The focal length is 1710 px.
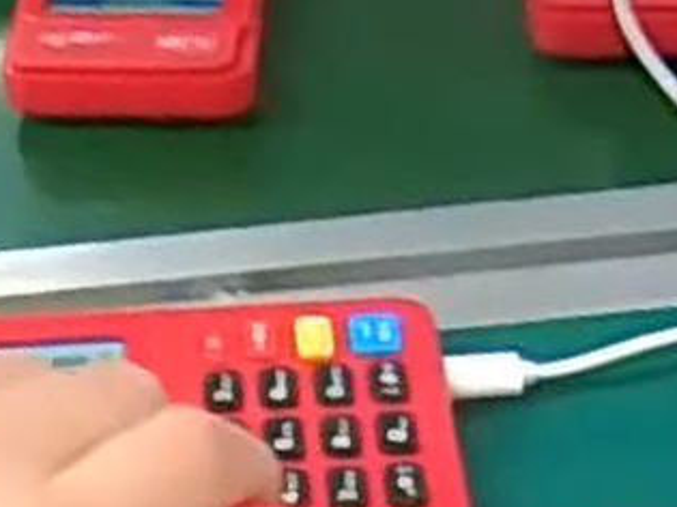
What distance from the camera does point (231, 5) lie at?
48.3 cm

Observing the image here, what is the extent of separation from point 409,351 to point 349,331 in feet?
0.048

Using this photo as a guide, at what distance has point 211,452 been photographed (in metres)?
0.269

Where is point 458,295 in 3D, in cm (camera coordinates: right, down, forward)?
(3.0, 1.1, 44.0)

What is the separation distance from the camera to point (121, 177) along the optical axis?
1.614 ft

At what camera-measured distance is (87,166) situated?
494 mm

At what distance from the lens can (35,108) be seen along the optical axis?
47.8 centimetres

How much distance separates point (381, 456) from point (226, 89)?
0.460 ft

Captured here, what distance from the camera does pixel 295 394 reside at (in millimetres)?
386

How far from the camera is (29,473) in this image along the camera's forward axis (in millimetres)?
252

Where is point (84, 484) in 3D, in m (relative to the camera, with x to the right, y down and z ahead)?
(-0.038, 0.035, 0.253)

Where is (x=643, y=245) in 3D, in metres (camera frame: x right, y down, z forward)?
(0.077, -0.002, 0.447)

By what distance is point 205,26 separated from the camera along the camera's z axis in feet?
1.558

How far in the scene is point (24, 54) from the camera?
1.554ft
